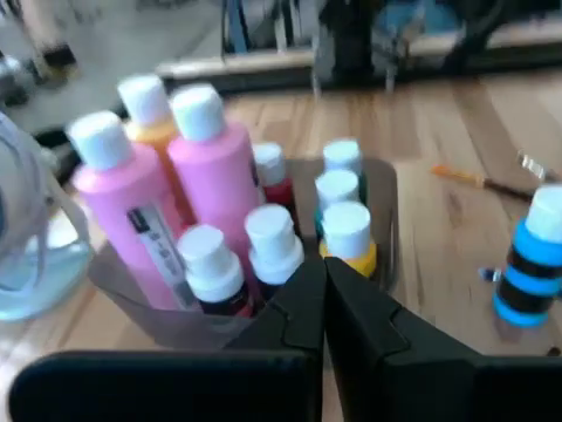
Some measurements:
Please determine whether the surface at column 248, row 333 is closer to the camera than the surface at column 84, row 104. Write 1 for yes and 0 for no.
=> 1
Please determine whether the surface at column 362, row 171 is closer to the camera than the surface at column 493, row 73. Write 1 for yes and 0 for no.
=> 1
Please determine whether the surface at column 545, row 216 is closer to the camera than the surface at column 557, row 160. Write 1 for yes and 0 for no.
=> 1
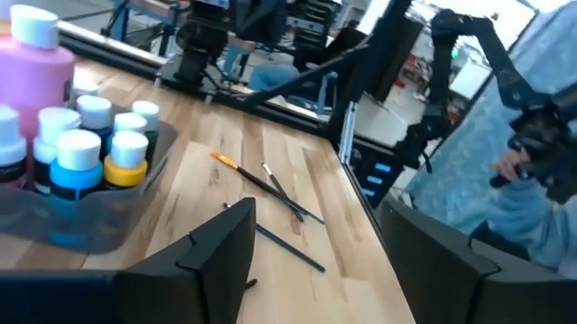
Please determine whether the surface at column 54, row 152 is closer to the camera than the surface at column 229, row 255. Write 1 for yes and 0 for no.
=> 0
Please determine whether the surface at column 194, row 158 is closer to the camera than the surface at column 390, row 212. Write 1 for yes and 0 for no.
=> 0
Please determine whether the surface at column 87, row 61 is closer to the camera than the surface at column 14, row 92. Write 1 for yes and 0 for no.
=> 0
